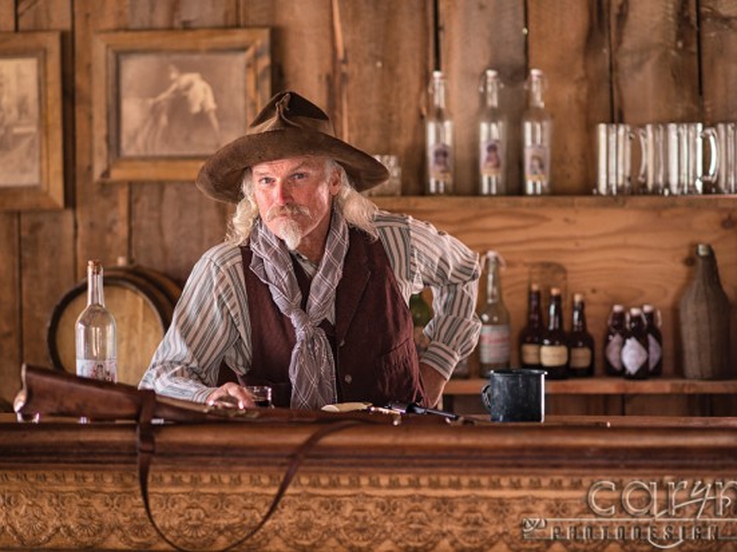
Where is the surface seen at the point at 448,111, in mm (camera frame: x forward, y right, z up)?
(3967, 284, 583)

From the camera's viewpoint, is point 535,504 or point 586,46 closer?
point 535,504

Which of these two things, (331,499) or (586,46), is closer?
(331,499)

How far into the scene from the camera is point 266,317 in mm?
2569

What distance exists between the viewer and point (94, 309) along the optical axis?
241 centimetres

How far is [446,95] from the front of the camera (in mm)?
3975

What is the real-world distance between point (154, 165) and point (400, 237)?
148 centimetres

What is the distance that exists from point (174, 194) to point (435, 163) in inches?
38.0

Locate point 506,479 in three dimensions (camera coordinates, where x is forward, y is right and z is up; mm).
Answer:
(1752, 216, -318)

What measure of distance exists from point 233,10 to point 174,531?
2617 mm

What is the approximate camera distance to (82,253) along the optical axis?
4.12 m

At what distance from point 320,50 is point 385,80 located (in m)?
0.26

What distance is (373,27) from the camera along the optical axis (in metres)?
3.98

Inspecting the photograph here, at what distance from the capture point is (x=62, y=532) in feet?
5.91

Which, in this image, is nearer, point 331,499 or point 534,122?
point 331,499

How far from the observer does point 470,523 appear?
177cm

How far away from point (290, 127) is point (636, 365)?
1.81 m

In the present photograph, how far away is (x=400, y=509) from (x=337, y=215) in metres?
1.10

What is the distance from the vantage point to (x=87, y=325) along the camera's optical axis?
94.6 inches

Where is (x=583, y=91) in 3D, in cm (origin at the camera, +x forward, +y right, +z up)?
(394, 76, 65)

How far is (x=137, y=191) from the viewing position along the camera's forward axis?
4.07 meters
